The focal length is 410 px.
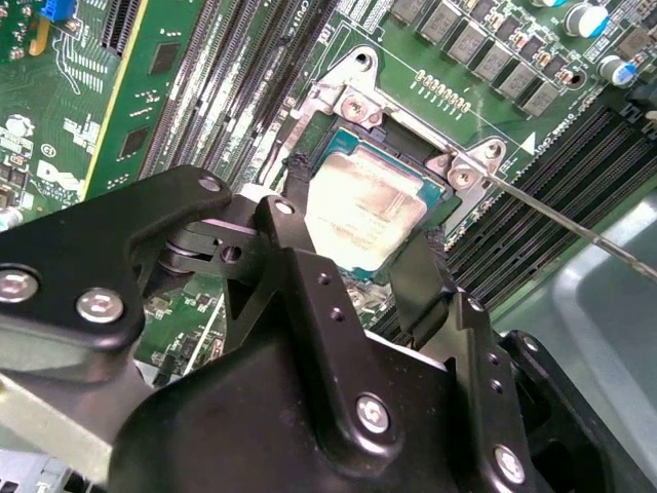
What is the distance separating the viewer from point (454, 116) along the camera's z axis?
0.454ft

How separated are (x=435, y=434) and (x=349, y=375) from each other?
2.3 cm

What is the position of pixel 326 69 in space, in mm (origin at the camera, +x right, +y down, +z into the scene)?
(0, -56, 130)

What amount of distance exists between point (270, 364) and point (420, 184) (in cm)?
9.8

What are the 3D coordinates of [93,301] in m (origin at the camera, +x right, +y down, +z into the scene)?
(-0.035, 0.009, 0.061)

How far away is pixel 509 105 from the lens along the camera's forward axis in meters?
0.136

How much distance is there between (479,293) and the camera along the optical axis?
0.593 feet

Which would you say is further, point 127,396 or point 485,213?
point 485,213

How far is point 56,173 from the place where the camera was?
0.156 meters

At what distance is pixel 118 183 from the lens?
0.138m

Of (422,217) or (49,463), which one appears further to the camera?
(49,463)

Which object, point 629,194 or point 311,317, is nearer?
point 311,317

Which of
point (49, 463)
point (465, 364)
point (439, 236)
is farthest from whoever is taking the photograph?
point (49, 463)

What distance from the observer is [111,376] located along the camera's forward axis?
61 mm

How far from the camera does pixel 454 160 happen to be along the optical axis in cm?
14.3

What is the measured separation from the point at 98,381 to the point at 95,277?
0.63 inches

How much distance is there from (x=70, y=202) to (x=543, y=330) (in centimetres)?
20.2

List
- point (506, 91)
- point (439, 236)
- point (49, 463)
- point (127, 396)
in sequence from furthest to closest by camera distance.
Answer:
1. point (49, 463)
2. point (439, 236)
3. point (506, 91)
4. point (127, 396)

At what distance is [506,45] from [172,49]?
0.100m

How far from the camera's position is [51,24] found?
126mm

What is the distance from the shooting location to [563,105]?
135mm

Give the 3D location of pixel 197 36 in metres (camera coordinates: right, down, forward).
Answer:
(-0.039, -0.063, 0.123)

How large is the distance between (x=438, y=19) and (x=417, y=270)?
0.253ft
